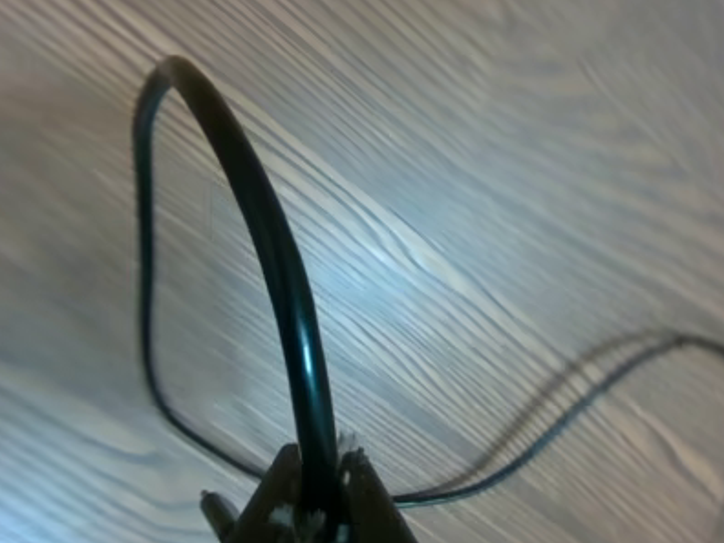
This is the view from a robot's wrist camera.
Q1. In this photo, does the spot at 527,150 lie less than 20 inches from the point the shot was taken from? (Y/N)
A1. Y

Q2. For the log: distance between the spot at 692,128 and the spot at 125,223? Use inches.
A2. 12.1 inches

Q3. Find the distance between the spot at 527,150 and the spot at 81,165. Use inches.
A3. 8.8 inches

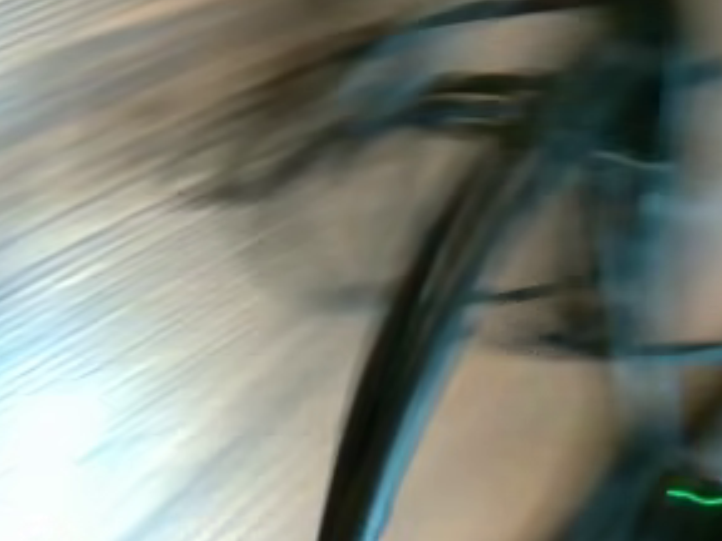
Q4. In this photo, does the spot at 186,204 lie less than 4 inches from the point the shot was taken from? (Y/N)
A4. N

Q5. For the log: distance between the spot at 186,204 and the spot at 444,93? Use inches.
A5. 3.2 inches

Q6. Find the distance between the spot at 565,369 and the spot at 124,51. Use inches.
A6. 8.1 inches

